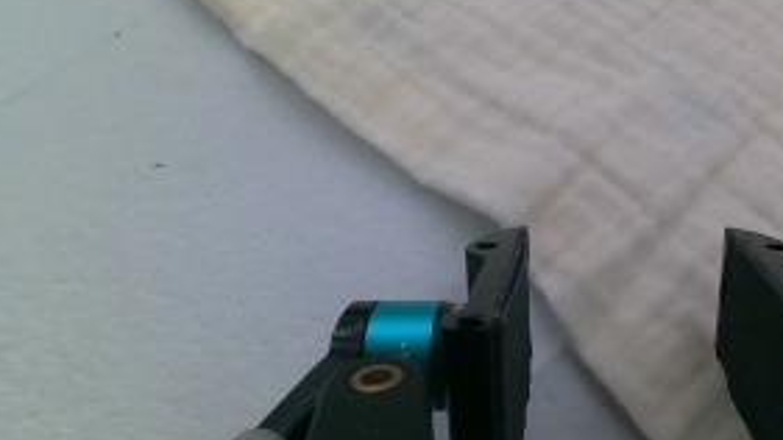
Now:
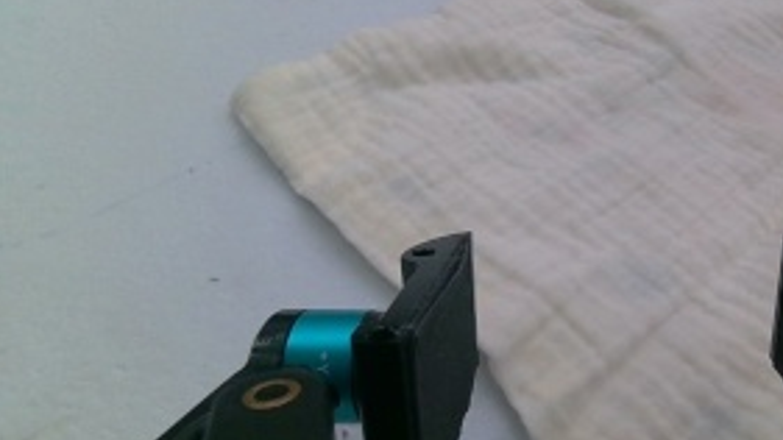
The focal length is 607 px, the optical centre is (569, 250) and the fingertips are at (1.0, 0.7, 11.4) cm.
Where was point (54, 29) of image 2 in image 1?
out of view
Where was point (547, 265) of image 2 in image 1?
[569, 102]
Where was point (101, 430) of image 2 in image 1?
[45, 355]
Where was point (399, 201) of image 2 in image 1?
[370, 40]
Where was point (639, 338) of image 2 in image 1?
[697, 185]
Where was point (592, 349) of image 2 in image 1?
[636, 204]
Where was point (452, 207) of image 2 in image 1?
[439, 40]
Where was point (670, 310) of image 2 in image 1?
[735, 145]
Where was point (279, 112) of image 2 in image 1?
out of view
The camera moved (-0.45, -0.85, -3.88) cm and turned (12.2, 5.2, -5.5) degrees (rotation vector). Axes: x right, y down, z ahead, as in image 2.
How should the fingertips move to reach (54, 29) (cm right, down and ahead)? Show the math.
Match in image 1: out of view, so can't triangulate
Depth by eye ≈ 21.2 cm
Right of the camera ≈ -18.2 cm
Down from the camera ≈ -7.8 cm
Offset = (right, down, depth) − fingertips = (-18.2, -7.8, 21.2) − (1.0, 0.7, 11.4) = (-19.2, -8.5, 9.8) cm
Between the fingers? no
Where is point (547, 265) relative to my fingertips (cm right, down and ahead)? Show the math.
Match in image 1: (569, 102)
Lens distortion: small
With the camera's turn undone = (569, 102) rotated by (-12.2, -5.2, 5.5) degrees = (522, 232)
Parallax in y = 232 − 265 = -33 px
Pixels from centre = 232 − 250 = -18 px
Depth = (focal length × move down − pixels from centre × move ahead) ÷ parallax = (607 × (-0.85) − (-18) × (-3.88)) ÷ (-33) = (-515.95 − 69.84) ÷ (-33) = -585.79 ÷ (-33) = 17.8 cm
Right of the camera = (x − centre x) × depth ÷ focal length = (547 − 569) × 17.8 ÷ 607 = -0.6 cm
Down from the camera = (y − centre y) × depth ÷ focal length = (265 − 250) × 17.8 ÷ 607 = 0.4 cm
Offset = (right, down, depth) − fingertips = (-0.6, 0.4, 17.8) − (1.0, 0.7, 11.4) = (-1.6, -0.3, 6.4) cm
Between the fingers? no
